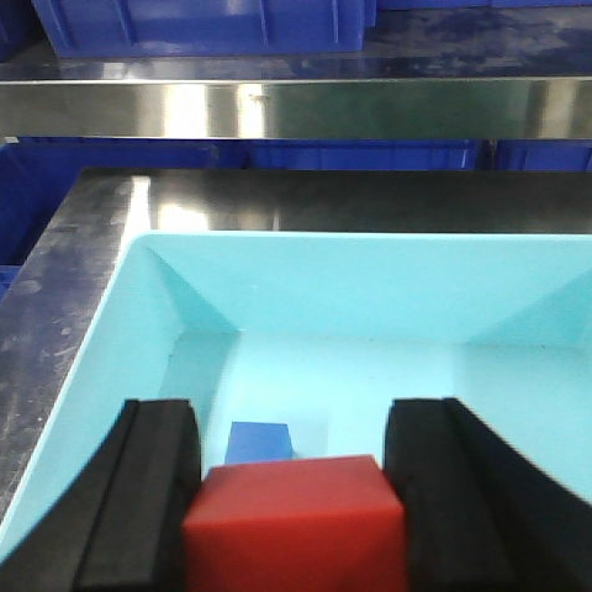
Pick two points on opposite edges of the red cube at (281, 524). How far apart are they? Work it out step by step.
Actual size ≈ 3.1 cm
Edges: (184, 524), (403, 524)
Size in the image = 403 - 184 = 219 px
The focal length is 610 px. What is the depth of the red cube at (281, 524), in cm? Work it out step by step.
Distance from the camera = focal length * actual size / size in the image = 610 * 3.1 / 219 = 8.6 cm
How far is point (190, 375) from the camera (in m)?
0.437
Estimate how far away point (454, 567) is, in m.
0.068
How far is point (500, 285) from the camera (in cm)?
39.1
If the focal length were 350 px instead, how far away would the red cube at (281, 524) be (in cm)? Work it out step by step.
Distance from the camera = focal length * actual size / size in the image = 350 * 3.1 / 219 = 5.0 cm
